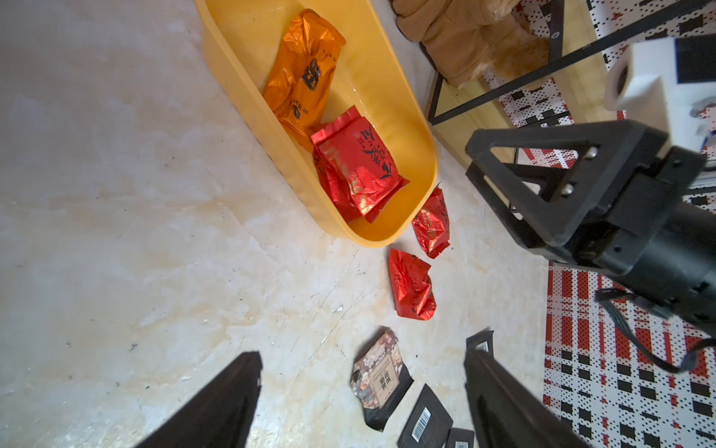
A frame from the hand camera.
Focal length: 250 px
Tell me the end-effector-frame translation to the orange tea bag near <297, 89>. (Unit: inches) left by 2.4, up by 3.3, forward by 8.0
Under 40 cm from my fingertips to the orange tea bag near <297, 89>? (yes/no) Yes.
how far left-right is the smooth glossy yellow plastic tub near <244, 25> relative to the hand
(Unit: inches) left by 4.2
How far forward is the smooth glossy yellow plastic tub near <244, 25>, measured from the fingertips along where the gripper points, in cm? 22.2
